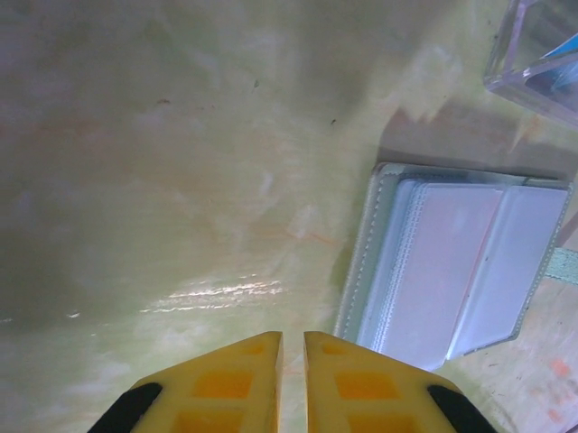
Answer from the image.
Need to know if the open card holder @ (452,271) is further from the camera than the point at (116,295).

yes

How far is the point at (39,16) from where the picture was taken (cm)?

Estimated at 6.9 centimetres.

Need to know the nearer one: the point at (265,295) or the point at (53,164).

The nearer one is the point at (53,164).

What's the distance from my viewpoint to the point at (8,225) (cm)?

7.8 centimetres from the camera.

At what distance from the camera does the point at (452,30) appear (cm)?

Around 12.3 centimetres.

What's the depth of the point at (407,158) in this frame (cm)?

Approximately 13.3 centimetres.

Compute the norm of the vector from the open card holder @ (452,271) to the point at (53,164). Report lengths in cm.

~15.0 centimetres

